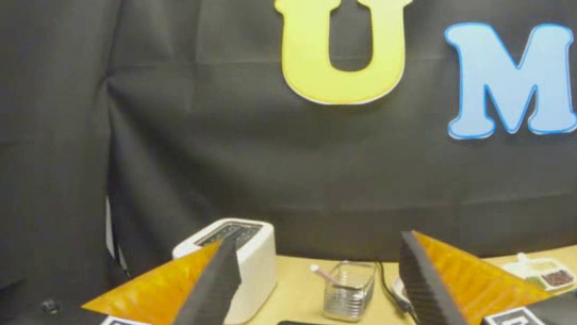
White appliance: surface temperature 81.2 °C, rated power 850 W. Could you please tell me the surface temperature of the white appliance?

81.2 °C

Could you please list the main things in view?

toaster, clear container, two letters, black curtain, tray, gripper fingers

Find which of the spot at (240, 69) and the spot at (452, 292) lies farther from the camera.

The spot at (240, 69).

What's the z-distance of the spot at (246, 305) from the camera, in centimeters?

Roughly 59.1 centimetres.

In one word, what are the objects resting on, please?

table

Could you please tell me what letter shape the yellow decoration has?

the letter U

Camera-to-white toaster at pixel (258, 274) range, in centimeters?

Roughly 64.0 centimetres.

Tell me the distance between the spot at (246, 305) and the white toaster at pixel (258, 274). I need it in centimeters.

Roughly 7.8 centimetres.

